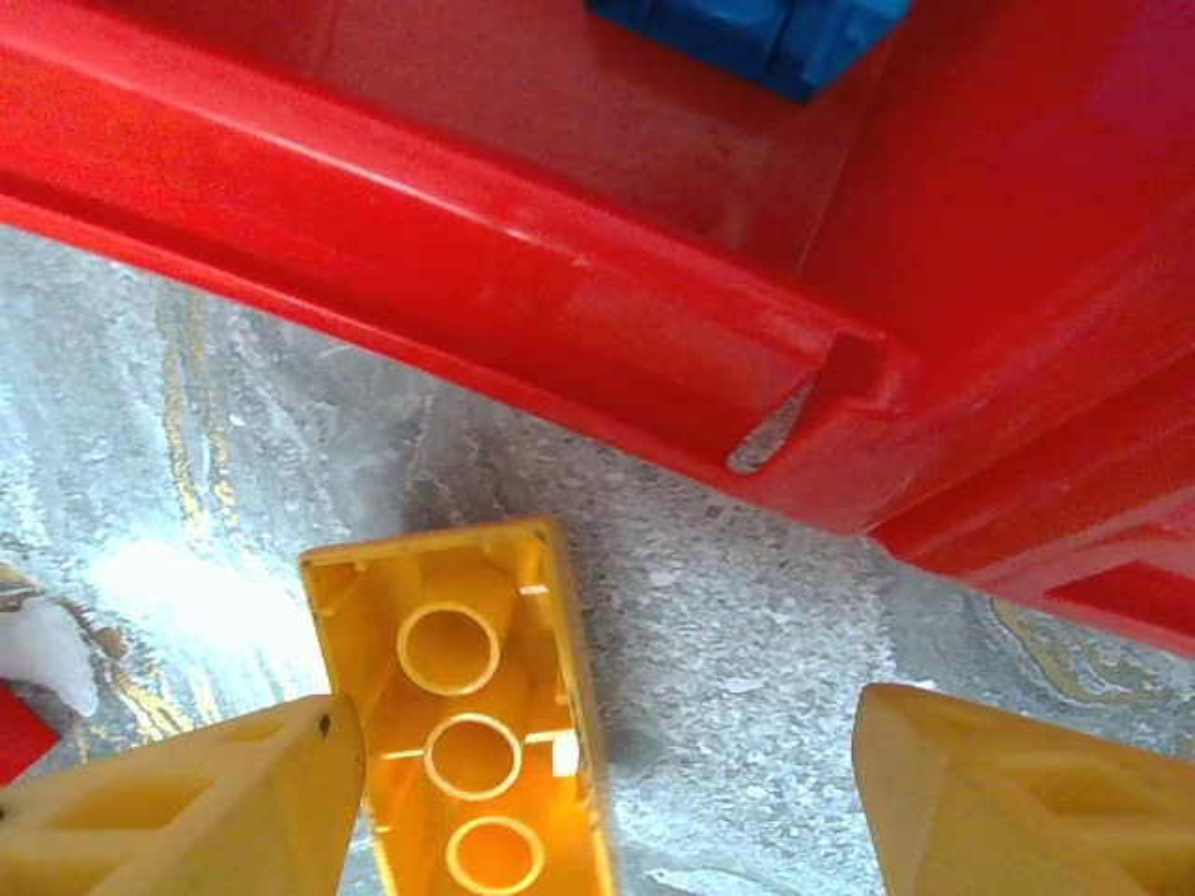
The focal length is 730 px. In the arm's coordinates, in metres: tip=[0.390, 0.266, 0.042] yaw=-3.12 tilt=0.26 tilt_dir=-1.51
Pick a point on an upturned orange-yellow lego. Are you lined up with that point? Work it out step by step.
Upturned orange-yellow lego: pixel (467, 719)
Spot straight below the gripper: (608, 643)
Error right in the picture ≈ -0.020 m
Error up in the picture ≈ -0.004 m
Picture right, in the arm's axes = (cos(yaw), sin(yaw)) = (cos(-3.12), sin(-3.12)) = (-1.000, -0.022)
Picture up, in the arm's axes = (-sin(yaw), cos(yaw)) = (0.022, -1.000)
Move = error right × picture right + error up × picture up = -0.020 × (-1.000, -0.022) + (-0.004) × (0.022, -1.000) = (0.020, 0.004) m
Goal = tip + move = (0.390, 0.266) + (0.020, 0.004) = (0.410, 0.270) m
Distance to move = √(0.020² + 0.004²) = 0.02040 m
Lined up (within 0.02 m)? 0.02040 ≥ 0.02, so no
